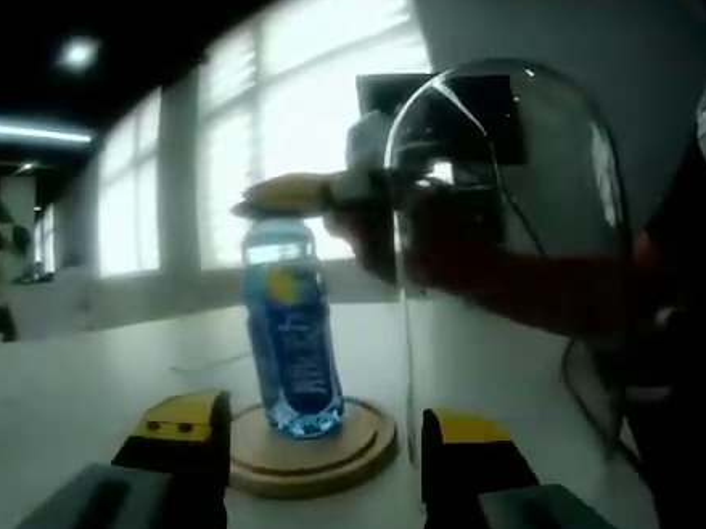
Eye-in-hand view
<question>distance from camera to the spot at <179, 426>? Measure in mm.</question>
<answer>78 millimeters</answer>
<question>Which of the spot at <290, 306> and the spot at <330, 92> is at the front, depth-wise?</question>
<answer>the spot at <290, 306></answer>
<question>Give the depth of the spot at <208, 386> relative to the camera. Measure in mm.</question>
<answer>439 millimeters</answer>
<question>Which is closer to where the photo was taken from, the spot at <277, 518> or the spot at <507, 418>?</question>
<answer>the spot at <277, 518></answer>
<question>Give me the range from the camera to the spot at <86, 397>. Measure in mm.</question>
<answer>344 millimeters</answer>
